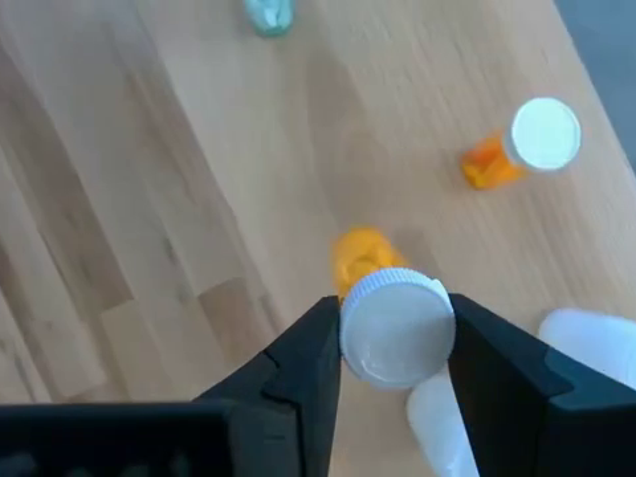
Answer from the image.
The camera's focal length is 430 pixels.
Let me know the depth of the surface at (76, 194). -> ~355mm.
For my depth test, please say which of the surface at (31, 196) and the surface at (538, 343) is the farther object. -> The surface at (31, 196).
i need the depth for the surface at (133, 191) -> ~356mm.
